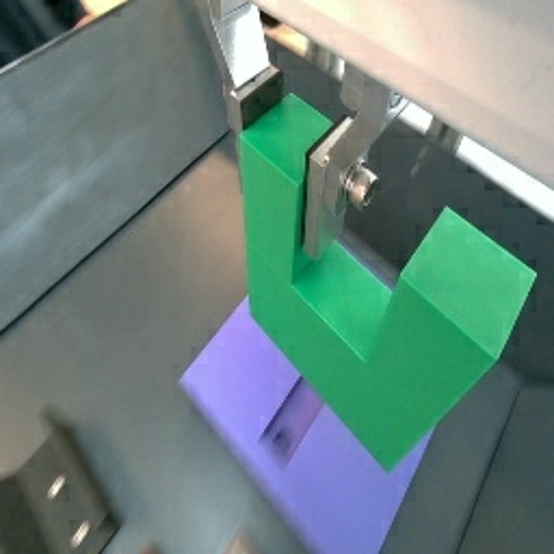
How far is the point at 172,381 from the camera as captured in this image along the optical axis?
425mm

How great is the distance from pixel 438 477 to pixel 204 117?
0.535m

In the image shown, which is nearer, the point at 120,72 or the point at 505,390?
the point at 505,390

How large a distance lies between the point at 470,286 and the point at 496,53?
5.9 centimetres

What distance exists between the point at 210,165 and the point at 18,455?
407 mm

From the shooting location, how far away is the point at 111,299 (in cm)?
47.5

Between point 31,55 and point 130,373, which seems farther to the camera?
point 31,55

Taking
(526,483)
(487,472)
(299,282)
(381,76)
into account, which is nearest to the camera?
(381,76)

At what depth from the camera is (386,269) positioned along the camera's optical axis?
0.499 meters

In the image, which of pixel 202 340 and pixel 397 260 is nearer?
pixel 202 340

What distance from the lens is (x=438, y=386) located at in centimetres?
11.2

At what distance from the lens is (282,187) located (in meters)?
0.124

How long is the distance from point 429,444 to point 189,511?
11.00 inches

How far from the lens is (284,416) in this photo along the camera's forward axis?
0.373 m

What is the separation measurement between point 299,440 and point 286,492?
0.157 ft

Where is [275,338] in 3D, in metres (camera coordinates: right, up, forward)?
(0.003, -0.027, 0.193)

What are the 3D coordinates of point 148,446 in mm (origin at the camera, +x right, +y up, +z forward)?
(-143, -149, 392)

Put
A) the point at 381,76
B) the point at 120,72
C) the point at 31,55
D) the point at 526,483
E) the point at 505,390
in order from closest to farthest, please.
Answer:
the point at 381,76, the point at 526,483, the point at 505,390, the point at 31,55, the point at 120,72

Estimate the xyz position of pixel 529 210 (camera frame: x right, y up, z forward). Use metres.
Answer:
(0.262, 0.050, 0.339)

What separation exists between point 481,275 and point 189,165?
1.784 feet

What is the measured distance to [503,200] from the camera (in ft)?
1.156

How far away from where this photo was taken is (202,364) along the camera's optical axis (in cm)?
37.8

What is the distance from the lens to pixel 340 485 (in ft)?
1.066
